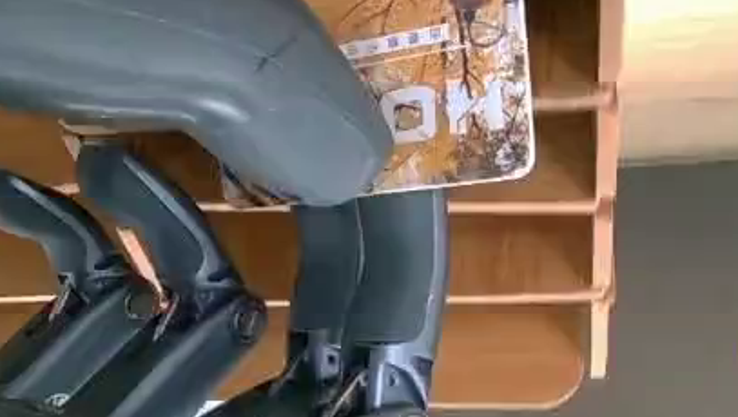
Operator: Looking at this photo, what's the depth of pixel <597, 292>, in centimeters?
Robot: 17
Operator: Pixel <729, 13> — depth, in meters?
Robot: 0.26
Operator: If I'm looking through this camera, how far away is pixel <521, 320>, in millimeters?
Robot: 203
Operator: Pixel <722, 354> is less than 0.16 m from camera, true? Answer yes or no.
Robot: no
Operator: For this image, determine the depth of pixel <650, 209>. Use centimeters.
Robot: 34
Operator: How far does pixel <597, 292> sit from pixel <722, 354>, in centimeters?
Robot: 14
